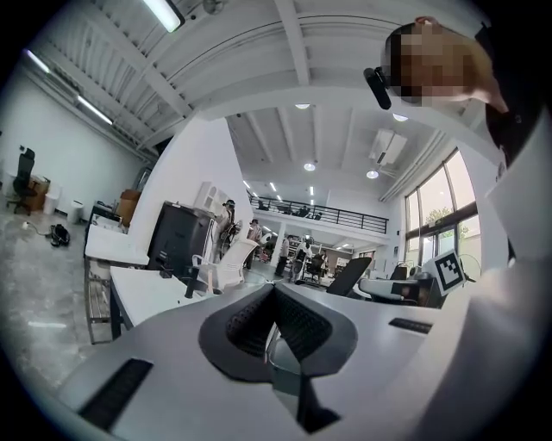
Q: Is there a white swivel office chair in view?
A: Yes.
